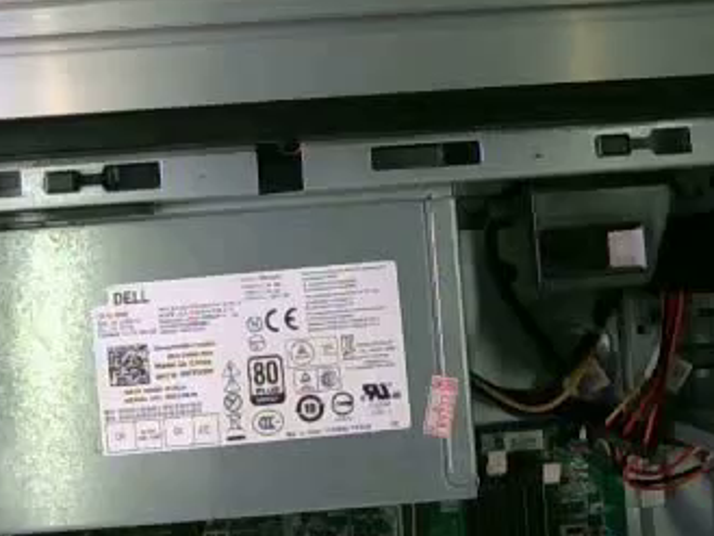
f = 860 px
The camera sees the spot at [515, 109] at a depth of 8.4 inches.
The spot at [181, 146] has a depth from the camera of 8.0 inches.
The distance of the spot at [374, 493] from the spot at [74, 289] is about 3.6 inches.
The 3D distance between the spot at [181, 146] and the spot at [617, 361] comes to 9.3 inches.
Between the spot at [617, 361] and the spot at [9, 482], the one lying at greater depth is the spot at [617, 361].
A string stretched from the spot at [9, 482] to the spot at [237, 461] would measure 2.2 inches.
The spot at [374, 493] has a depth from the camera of 8.6 inches.
